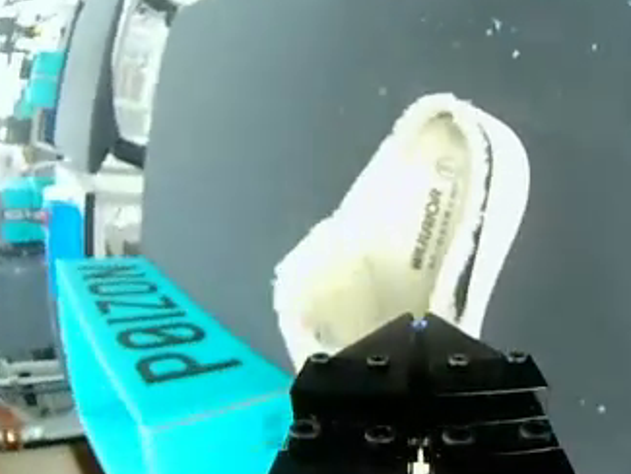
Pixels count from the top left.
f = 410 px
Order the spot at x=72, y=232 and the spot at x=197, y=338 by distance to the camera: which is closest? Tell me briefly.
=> The spot at x=197, y=338 is the nearer one.
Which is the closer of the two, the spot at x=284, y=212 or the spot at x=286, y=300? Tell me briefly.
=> Closer: the spot at x=286, y=300
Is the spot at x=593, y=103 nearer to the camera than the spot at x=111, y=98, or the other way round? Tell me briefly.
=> It's the spot at x=593, y=103.
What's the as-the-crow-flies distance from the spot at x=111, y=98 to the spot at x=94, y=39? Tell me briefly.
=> Around 32.6 centimeters, point to point.
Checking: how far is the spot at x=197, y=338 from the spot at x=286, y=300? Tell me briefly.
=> I get 24.9 centimeters.
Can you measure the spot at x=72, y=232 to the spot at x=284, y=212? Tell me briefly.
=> Best guess: 116.4 centimeters.
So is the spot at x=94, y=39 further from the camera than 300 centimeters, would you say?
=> no
